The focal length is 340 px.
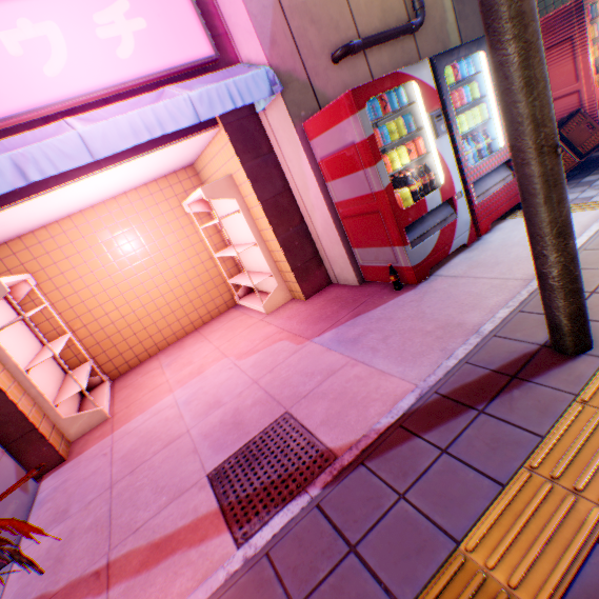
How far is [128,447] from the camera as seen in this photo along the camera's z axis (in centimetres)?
334

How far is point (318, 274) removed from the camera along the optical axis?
4.96 metres

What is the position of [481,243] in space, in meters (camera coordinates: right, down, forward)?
(2.18, -0.67, 4.05)

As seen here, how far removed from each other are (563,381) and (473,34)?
5.53m

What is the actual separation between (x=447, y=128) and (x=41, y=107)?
13.4 ft

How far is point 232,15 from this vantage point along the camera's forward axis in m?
3.69

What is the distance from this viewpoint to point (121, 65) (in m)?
3.36

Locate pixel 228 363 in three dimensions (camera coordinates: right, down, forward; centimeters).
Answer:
(-86, 79, 410)

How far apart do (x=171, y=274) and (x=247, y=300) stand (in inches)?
54.1

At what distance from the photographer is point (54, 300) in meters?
5.00

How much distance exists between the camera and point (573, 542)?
128 centimetres

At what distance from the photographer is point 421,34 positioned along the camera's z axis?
460cm

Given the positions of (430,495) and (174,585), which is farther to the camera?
(174,585)

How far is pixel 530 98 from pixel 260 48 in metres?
3.07

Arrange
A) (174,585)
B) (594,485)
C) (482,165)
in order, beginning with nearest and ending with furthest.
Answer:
(594,485), (174,585), (482,165)

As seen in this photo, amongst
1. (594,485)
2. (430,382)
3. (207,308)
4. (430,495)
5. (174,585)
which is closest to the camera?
(594,485)

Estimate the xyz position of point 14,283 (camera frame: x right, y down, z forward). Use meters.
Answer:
(-3.73, -0.20, 4.37)

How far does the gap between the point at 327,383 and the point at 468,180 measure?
116 inches

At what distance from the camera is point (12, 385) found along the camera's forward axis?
3540 mm

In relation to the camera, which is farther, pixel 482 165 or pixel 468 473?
pixel 482 165

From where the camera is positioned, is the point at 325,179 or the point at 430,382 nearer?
the point at 430,382

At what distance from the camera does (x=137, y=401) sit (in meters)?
4.27

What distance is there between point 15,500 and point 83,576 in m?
1.42
